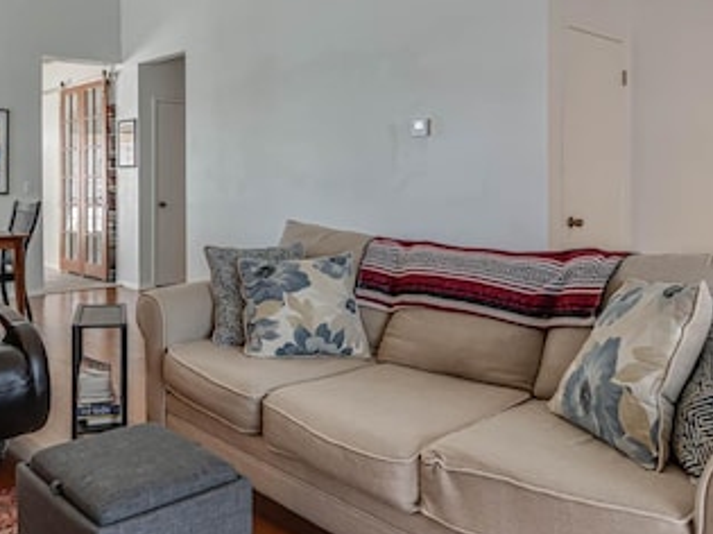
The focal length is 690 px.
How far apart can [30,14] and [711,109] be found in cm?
533

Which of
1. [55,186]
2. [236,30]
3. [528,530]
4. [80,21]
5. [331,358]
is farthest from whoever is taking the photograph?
[55,186]

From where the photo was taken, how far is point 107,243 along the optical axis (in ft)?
22.9

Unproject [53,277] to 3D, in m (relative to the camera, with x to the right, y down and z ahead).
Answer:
(-3.37, 0.13, 7.28)

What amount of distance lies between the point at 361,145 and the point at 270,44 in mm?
1171

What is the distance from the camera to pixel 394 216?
4.30 m

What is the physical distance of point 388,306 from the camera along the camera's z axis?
2896 millimetres

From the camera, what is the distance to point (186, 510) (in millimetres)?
1646

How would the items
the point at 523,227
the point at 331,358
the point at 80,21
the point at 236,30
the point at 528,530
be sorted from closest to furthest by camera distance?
the point at 528,530
the point at 331,358
the point at 523,227
the point at 236,30
the point at 80,21

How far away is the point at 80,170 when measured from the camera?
294 inches

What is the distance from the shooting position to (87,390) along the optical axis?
2.61 metres

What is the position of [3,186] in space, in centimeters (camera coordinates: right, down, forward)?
(-321, -71, 580)

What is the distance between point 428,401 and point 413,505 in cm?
40

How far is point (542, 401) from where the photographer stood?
238 cm

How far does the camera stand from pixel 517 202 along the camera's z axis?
3.80 m

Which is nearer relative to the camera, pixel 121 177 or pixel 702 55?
pixel 702 55

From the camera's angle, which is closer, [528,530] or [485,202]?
[528,530]

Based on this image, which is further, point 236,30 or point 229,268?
point 236,30

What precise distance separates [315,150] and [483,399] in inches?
106

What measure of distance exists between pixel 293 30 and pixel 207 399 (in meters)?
3.07

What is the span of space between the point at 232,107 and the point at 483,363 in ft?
11.2

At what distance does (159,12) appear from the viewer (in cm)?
593

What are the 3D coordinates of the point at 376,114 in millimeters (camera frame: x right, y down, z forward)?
(110, -946, 4300)
